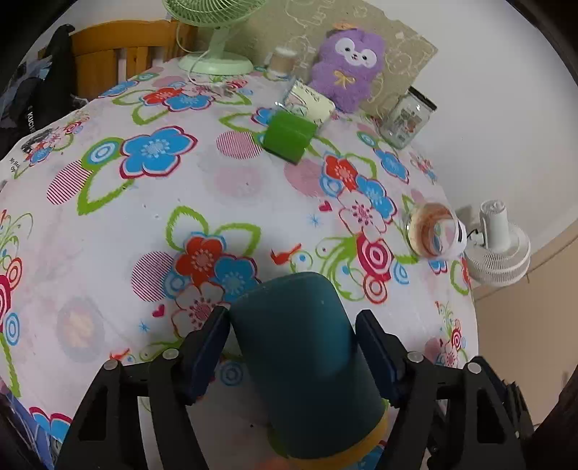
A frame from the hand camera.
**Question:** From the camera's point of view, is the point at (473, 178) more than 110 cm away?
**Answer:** no

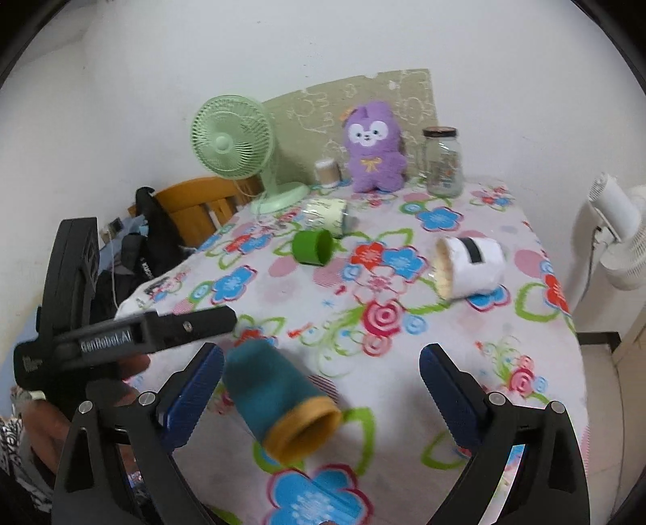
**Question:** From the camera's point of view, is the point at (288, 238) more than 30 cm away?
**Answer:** yes

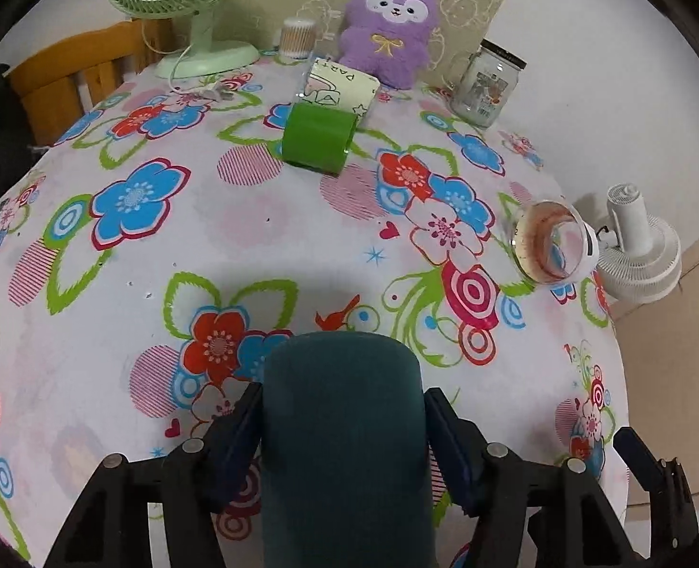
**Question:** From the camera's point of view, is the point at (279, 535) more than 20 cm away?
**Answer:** no

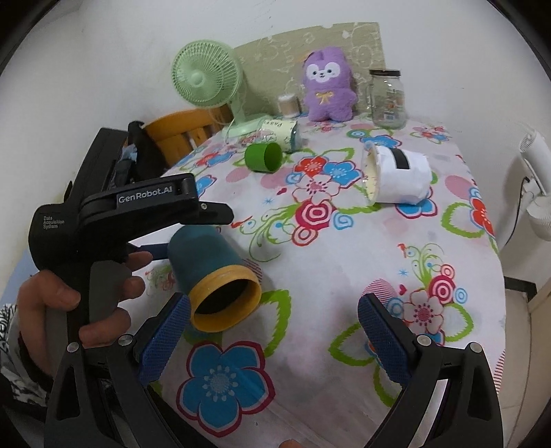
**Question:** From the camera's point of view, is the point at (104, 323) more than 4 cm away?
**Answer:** yes

